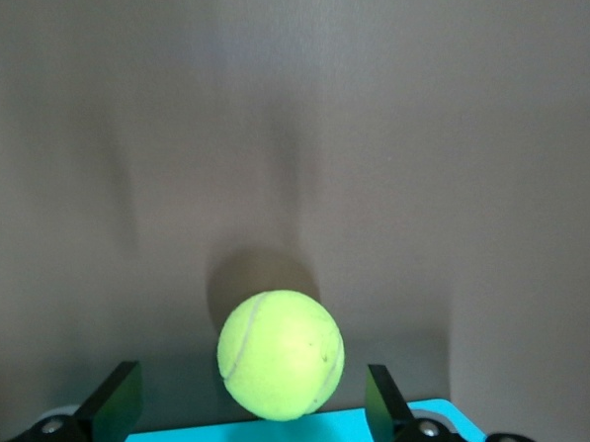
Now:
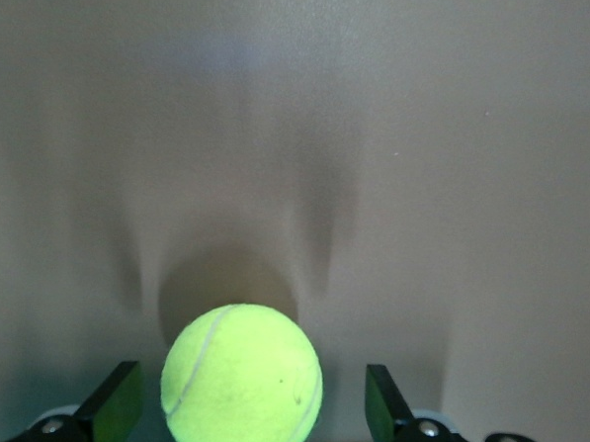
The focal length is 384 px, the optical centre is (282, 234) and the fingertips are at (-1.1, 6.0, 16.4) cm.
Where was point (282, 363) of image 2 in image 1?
[309, 331]
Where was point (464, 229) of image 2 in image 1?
[454, 218]
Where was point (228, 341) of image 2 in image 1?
[267, 318]
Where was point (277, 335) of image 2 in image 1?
[304, 311]
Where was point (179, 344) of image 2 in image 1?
[229, 324]
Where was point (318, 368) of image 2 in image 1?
[339, 335]
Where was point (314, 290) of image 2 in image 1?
[332, 275]
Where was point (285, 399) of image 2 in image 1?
[315, 358]
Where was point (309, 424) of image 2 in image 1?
[336, 378]
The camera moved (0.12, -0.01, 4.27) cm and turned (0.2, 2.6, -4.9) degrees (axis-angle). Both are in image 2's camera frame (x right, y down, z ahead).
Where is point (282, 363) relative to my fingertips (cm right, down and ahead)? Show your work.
Same point in image 1: (309, 331)
Lens distortion: small
With the camera's turn undone = (309, 331) rotated by (-0.2, -2.6, 4.9) degrees = (283, 333)
Disparity in y = 333 - 363 = -30 px
Pixels from centre = 333 - 234 = 99 px
Depth = (focal length * move down - pixels from centre * move ahead) / disparity = (384 * (-0.01) - 99 * 4.27) / (-30) = (-3.84 - 422.73) / (-30) = -426.57 / (-30) = 14.2 cm
Right of the camera = (x - centre x) * depth / focal length = (282 - 282) * 14.2 / 384 = 0.0 cm
Down from the camera = (y - centre y) * depth / focal length = (363 - 234) * 14.2 / 384 = 4.8 cm
Offset = (right, down, depth) - fingertips = (0.0, 4.8, 14.2) - (-1.1, 6.0, 16.4) = (1.1, -1.2, -2.2) cm
Between the fingers? maybe
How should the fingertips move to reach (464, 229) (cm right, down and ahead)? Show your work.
Same point in image 1: (454, 218)
Lens distortion: small
With the camera's turn undone = (454, 218) rotated by (-0.2, -2.6, 4.9) degrees = (434, 233)
Disparity in x = 434 - 464 = -30 px
Pixels from centre = 434 - 282 = 152 px
Depth = (focal length * move right - pixels from centre * move ahead) / disparity = (384 * 0.12 - 152 * 4.27) / (-30) = (46.08 - 649.04) / (-30) = -602.96 / (-30) = 20.1 cm
Right of the camera = (x - centre x) * depth / focal length = (464 - 282) * 20.1 / 384 = 9.5 cm
Down from the camera = (y - centre y) * depth / focal length = (229 - 234) * 20.1 / 384 = -0.3 cm
Offset = (right, down, depth) - fingertips = (9.5, -0.3, 20.1) - (-1.1, 6.0, 16.4) = (10.6, -6.3, 3.7) cm
Between the fingers? no
